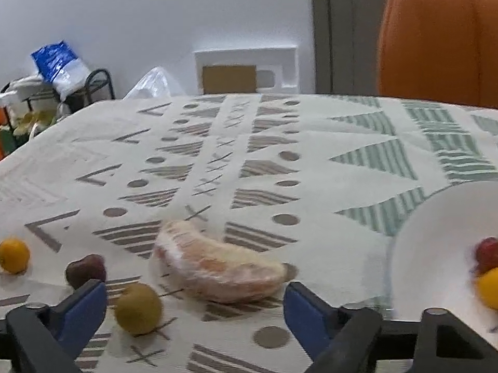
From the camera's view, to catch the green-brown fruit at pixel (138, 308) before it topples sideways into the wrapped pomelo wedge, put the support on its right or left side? Right.
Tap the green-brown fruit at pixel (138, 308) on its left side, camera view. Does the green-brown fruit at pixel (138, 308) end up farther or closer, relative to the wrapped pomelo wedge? Closer.
